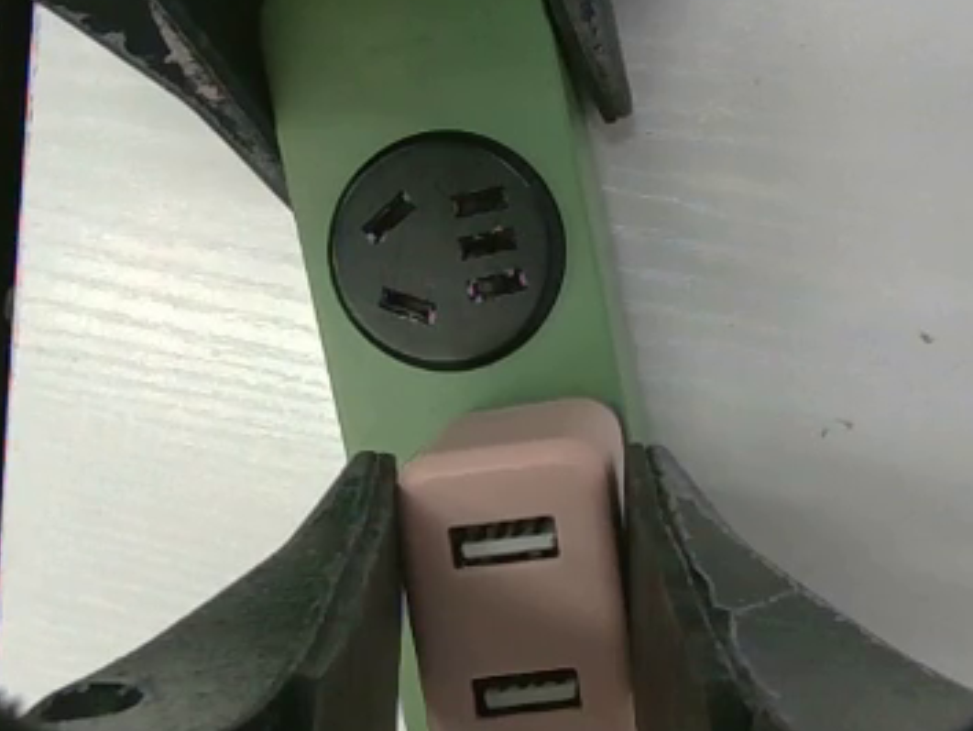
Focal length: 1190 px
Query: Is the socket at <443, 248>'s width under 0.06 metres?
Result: yes
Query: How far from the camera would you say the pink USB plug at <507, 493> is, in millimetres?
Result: Looks like 135 millimetres.
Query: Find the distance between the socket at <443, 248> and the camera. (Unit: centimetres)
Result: Somewhere near 18.0 centimetres.
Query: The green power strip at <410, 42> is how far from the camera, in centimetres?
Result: It's roughly 18.1 centimetres from the lens.
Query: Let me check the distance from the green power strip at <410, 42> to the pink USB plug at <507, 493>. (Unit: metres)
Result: My estimate is 0.079 metres.
